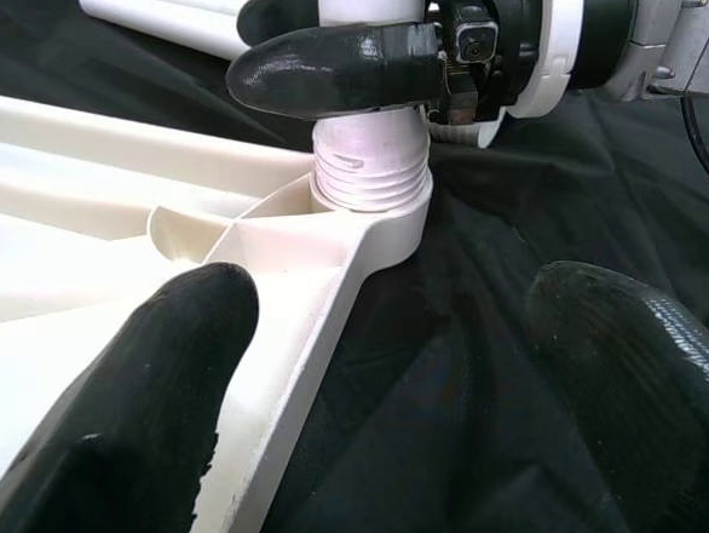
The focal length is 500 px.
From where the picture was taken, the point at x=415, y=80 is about 151 millimetres away.
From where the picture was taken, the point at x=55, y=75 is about 361 millimetres away.
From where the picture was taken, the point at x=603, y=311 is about 76 millimetres away.
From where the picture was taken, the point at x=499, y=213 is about 255 millimetres away.
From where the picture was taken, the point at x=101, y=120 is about 257 millimetres away.
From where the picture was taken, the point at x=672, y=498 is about 62 millimetres away.
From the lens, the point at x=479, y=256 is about 234 millimetres away.
